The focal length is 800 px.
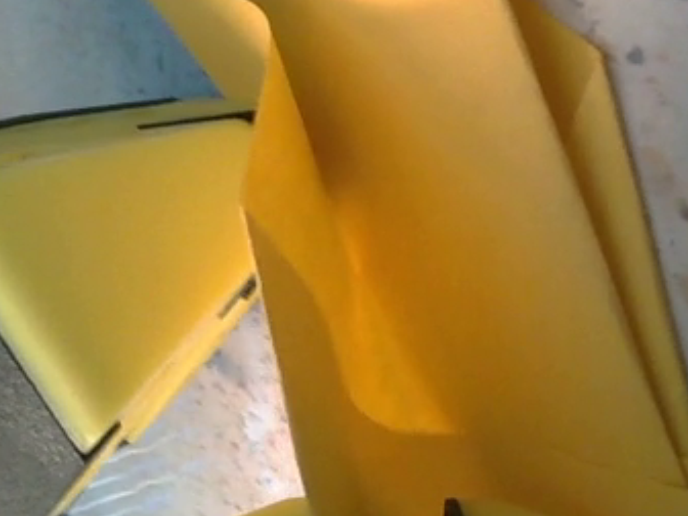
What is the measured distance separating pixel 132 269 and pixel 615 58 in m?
0.057

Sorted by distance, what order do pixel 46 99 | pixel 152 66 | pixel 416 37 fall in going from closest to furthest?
pixel 416 37
pixel 152 66
pixel 46 99

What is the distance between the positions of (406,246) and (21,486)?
0.054 m

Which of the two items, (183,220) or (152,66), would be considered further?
(152,66)

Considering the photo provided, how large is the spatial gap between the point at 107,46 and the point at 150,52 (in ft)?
0.131

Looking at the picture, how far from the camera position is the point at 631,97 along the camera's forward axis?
6.9cm

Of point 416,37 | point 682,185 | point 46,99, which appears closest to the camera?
point 682,185

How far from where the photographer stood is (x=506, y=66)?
77 mm

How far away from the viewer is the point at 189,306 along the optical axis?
96 millimetres

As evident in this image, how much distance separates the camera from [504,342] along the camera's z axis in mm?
87

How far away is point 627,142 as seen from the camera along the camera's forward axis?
2.77 inches

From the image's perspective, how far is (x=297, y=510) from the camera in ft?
0.278

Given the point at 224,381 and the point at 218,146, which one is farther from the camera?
the point at 224,381

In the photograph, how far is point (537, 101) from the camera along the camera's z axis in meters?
0.075

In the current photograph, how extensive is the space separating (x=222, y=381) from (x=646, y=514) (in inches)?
5.26

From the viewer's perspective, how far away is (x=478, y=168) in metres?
0.084

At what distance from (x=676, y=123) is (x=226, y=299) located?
0.056 meters

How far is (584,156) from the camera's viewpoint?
7.4 cm

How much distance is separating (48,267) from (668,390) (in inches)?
2.58

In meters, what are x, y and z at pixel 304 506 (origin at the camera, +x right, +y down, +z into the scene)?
(-0.004, 0.027, 0.086)

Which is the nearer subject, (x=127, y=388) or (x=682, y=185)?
(x=682, y=185)

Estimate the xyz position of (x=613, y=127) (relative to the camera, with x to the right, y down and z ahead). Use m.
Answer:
(0.024, -0.012, 0.070)

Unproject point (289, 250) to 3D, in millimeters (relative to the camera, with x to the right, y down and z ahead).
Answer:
(-6, -1, 94)
